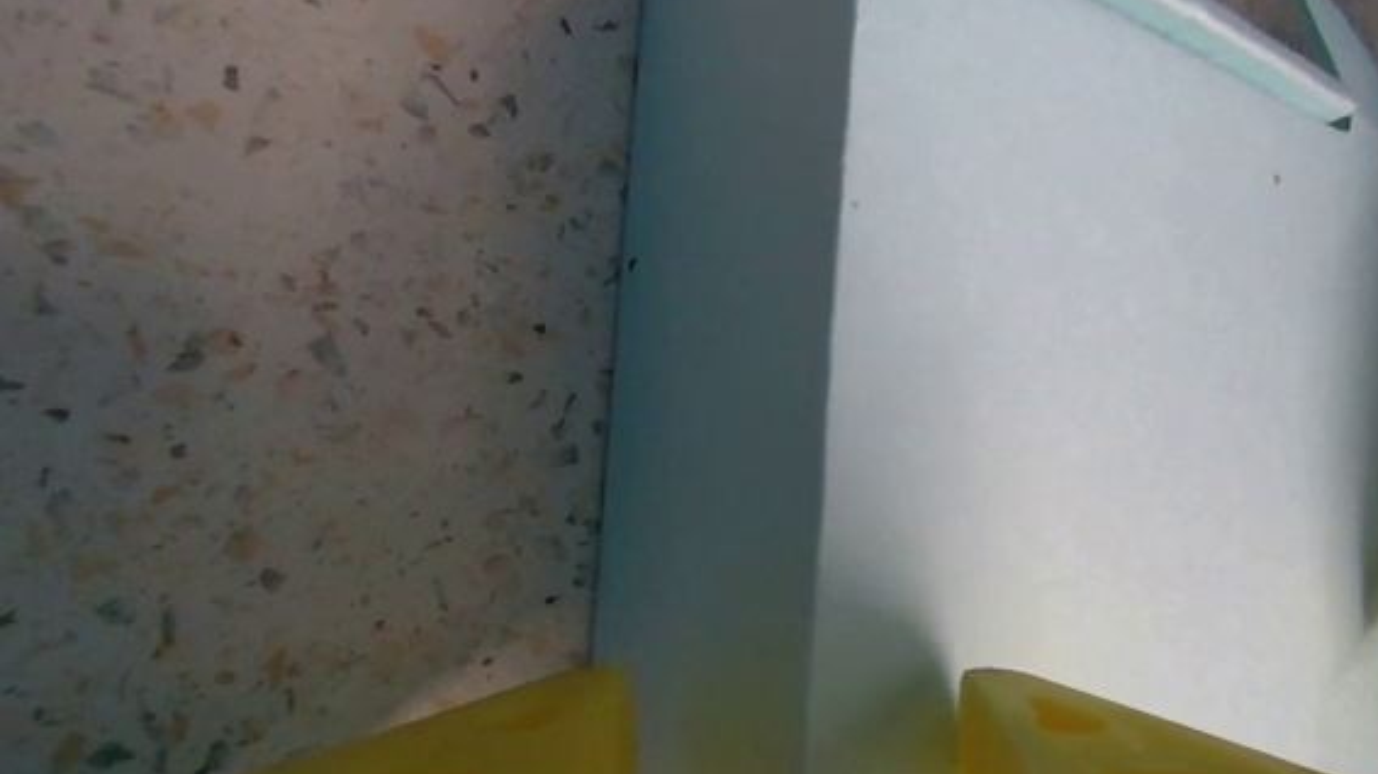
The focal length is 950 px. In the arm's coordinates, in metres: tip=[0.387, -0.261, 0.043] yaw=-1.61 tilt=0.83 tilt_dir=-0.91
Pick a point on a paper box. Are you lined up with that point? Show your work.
Paper box: at (1014, 327)
Spot straight below the gripper: (791, 716)
Offset right in the picture ≈ 0.019 m
Offset up in the picture ≈ 0.039 m
Picture right, in the arm's axes = (cos(yaw), sin(yaw)) = (cos(-1.61), sin(-1.61)) = (-0.039, -0.999)
Picture up, in the arm's axes = (-sin(yaw), cos(yaw)) = (0.999, -0.039)
Move = offset right × picture right + offset up × picture up = 0.019 × (-0.039, -0.999) + 0.039 × (0.999, -0.039) = (0.038, -0.021) m
New position = tip + move = (0.387, -0.261) + (0.038, -0.021) = (0.425, -0.282) m
Length of the move = √(0.038² + (-0.021)²) = 0.043 m
Lined up (within 0.02 m)? 0.043 ≥ 0.02, so no
